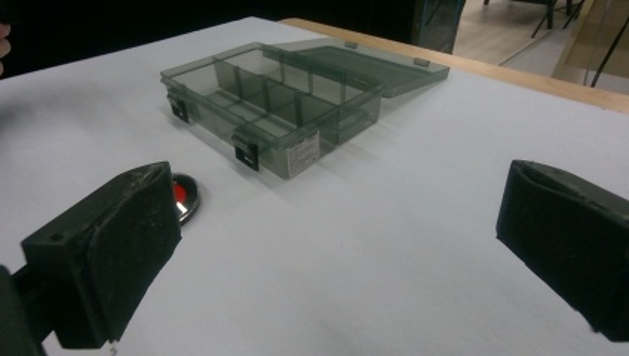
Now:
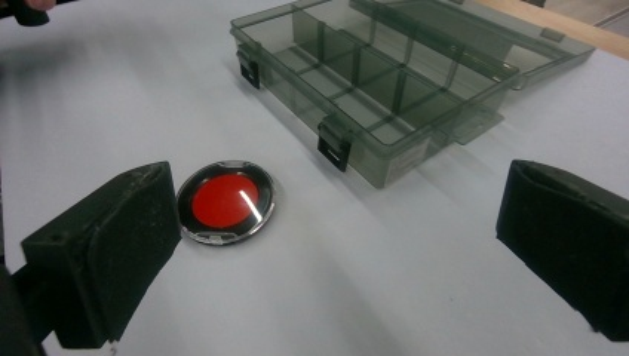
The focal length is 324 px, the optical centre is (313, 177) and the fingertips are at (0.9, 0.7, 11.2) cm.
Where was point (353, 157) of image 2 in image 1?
[263, 158]
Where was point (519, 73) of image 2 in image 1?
[386, 84]
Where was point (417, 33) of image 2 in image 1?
[313, 67]
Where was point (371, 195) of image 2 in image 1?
[280, 185]
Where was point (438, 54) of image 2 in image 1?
[330, 80]
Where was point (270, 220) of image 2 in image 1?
[196, 211]
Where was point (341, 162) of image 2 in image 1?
[254, 163]
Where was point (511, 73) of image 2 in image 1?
[377, 84]
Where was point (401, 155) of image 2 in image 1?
[295, 146]
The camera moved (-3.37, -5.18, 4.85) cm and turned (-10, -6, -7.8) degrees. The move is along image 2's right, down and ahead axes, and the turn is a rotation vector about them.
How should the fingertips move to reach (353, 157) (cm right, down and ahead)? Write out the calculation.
Same point in image 1: (263, 158)
Lens distortion: small
With the camera's turn undone = (263, 158) rotated by (10, 6, 7.8) degrees = (303, 96)
Shift in y = 96 - 157 = -61 px
Pixels from centre = 96 - 177 = -81 px
Depth = (focal length * move down - pixels from centre * move ahead) / shift = (324 * (-5.18) - (-81) * 4.85) / (-61) = (-1678.32 - (-392.85)) / (-61) = -1285.47 / (-61) = 21.1 cm
Right of the camera = (x - centre x) * depth / focal length = (353 - 313) * 21.1 / 324 = 2.6 cm
Down from the camera = (y - centre y) * depth / focal length = (157 - 177) * 21.1 / 324 = -1.3 cm
From the fingertips = (right, down, depth) - fingertips = (2.6, -1.3, 21.1) - (0.9, 0.7, 11.2) = (1.7, -2.0, 9.9) cm
If I closed now, would that point be between the fingertips? no
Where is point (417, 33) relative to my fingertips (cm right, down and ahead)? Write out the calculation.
Same point in image 1: (313, 67)
Lens distortion: small
With the camera's turn undone = (313, 67) rotated by (10, 6, 7.8) degrees = (369, 2)
Shift in x = 369 - 417 = -48 px
Pixels from centre = 369 - 313 = 56 px
Depth = (focal length * move right - pixels from centre * move ahead) / shift = (324 * (-3.37) - 56 * 4.85) / (-48) = (-1091.88 - 271.6) / (-48) = -1363.48 / (-48) = 28.4 cm
Right of the camera = (x - centre x) * depth / focal length = (417 - 313) * 28.4 / 324 = 9.1 cm
Down from the camera = (y - centre y) * depth / focal length = (33 - 177) * 28.4 / 324 = -12.6 cm
From the fingertips = (right, down, depth) - fingertips = (9.1, -12.6, 28.4) - (0.9, 0.7, 11.2) = (8.2, -13.3, 17.2) cm
If I closed now, would that point be between the fingertips? no
